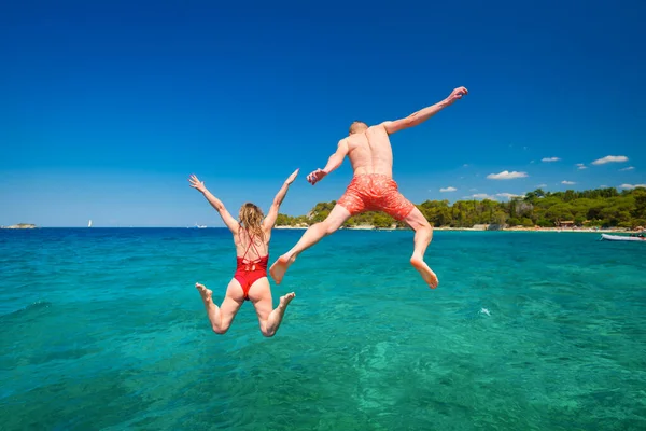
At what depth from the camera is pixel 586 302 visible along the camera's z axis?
15.9m

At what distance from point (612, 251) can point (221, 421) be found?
165 ft

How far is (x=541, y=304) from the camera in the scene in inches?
615

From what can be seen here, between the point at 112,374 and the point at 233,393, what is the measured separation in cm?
317

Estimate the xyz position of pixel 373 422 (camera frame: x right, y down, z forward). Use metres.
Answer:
(0.86, 3.57, 6.35)

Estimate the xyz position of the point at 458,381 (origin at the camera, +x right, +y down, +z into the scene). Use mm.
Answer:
(2894, 3563, 7898)

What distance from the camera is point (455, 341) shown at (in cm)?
1075

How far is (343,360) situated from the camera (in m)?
9.27

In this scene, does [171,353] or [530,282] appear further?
[530,282]

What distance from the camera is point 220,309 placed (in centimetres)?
534

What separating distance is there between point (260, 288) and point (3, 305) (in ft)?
53.0

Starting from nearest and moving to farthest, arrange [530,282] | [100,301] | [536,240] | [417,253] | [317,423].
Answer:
1. [417,253]
2. [317,423]
3. [100,301]
4. [530,282]
5. [536,240]

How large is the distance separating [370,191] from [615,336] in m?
10.6

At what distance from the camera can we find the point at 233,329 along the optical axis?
1245 centimetres

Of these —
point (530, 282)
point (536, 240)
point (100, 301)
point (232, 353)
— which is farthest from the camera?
point (536, 240)

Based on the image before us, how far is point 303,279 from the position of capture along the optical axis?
23.9 meters

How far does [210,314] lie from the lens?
204 inches

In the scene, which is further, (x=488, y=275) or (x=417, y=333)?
(x=488, y=275)

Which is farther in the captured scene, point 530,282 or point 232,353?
point 530,282

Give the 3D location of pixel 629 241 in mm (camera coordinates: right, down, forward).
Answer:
(51316, 4419, 61781)

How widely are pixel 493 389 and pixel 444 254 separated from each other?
36.5m

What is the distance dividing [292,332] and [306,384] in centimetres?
400

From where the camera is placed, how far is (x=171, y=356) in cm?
970
